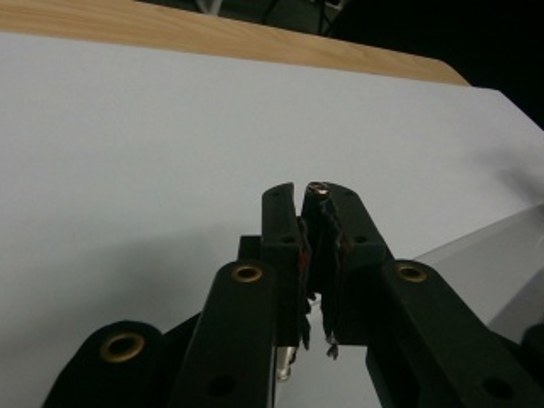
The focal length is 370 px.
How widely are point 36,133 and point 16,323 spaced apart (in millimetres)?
78

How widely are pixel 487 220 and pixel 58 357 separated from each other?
272 mm

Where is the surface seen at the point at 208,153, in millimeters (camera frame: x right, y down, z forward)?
(-31, -25, 181)

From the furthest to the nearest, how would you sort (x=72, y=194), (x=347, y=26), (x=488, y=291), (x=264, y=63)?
(x=347, y=26) > (x=264, y=63) > (x=488, y=291) > (x=72, y=194)

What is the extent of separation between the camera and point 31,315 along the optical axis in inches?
4.15

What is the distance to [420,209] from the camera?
23.4cm

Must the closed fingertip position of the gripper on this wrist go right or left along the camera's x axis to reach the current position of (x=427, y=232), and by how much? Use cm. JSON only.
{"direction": "right", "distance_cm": 8.4}

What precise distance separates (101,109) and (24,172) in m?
0.049

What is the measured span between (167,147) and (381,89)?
0.771 feet

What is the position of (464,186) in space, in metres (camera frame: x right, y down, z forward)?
(0.150, -0.014, 0.285)

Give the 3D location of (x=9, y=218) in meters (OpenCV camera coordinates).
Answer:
(-0.086, 0.005, 0.120)

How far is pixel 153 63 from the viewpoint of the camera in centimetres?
20.9

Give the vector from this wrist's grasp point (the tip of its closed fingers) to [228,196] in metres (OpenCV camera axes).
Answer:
(-0.030, -0.006, 0.058)

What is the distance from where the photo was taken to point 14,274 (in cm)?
11.0

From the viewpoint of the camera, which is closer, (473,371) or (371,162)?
(473,371)

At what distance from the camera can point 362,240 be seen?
0.269 ft

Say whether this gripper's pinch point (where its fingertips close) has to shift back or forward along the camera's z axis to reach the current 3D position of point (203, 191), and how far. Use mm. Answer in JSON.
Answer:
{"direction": "forward", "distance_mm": 53}

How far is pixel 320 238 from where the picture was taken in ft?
0.310

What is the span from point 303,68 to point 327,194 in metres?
0.217

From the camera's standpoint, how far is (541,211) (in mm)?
322

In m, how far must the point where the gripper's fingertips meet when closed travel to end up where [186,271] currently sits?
0.053

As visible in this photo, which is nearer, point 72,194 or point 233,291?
point 233,291

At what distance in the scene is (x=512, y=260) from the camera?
0.800ft

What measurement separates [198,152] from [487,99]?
449mm

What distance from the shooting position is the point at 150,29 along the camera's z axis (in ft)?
0.869

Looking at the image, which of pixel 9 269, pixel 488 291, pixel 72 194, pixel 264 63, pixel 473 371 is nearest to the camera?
pixel 473 371
